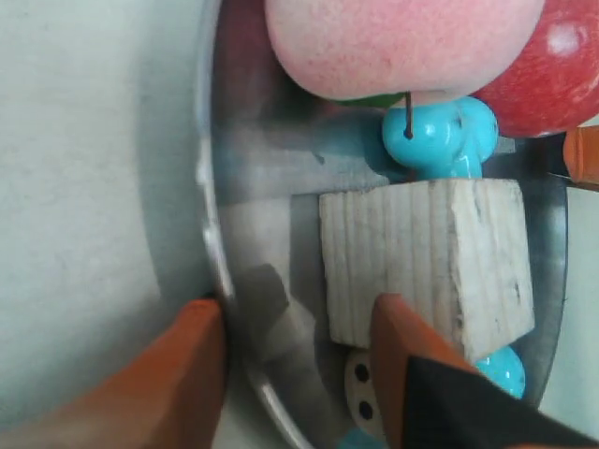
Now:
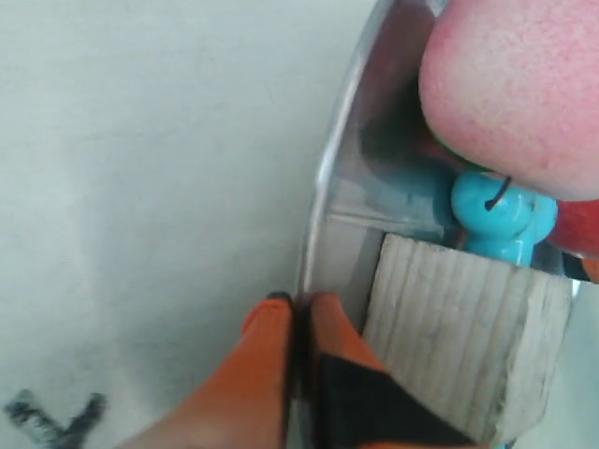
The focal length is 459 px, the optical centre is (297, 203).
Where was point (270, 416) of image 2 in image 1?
on the gripper
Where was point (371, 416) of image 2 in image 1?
on the gripper
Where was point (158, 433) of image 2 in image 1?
on the gripper
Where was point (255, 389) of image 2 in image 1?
on the gripper
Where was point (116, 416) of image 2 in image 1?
out of view
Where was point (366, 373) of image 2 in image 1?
on the gripper
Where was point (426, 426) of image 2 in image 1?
on the gripper
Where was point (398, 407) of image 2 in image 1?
on the gripper
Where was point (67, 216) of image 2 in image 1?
out of view
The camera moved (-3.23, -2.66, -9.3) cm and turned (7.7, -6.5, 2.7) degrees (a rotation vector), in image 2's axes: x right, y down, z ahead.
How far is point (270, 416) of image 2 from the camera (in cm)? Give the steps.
Same point in image 1: it moves with the camera, so can't triangulate
Depth ≈ 6.6 cm
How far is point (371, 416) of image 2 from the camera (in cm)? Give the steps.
Same point in image 1: it moves with the camera, so can't triangulate
Depth ≈ 6.7 cm
